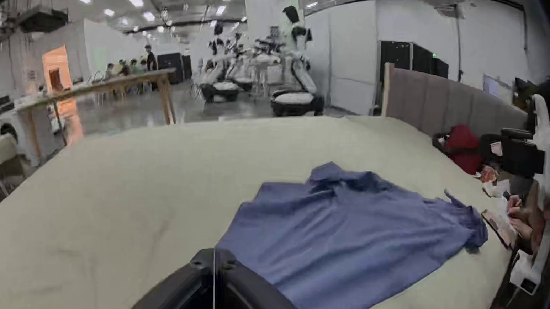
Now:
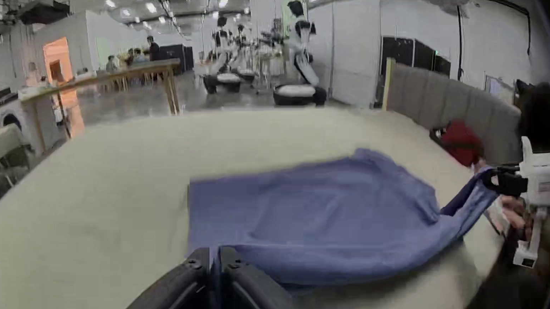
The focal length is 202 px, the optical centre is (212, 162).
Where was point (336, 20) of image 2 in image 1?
[333, 25]
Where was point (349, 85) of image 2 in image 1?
[347, 92]
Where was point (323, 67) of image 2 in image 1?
[320, 74]
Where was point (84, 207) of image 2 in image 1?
[68, 223]
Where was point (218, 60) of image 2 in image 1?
[215, 69]
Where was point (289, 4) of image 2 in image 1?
[285, 10]
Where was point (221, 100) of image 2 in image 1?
[219, 109]
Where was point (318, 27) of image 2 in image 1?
[315, 34]
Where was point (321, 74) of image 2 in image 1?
[318, 81]
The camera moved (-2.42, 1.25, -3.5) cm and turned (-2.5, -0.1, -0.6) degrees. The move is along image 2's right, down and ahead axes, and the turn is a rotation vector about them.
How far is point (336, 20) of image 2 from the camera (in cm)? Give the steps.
Same point in image 1: (333, 25)
Lens distortion: too large to triangulate
Estimated depth ≈ 231.9 cm
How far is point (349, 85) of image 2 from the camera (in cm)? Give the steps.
Same point in image 1: (347, 92)
Lens distortion: too large to triangulate
Estimated depth ≈ 254.1 cm
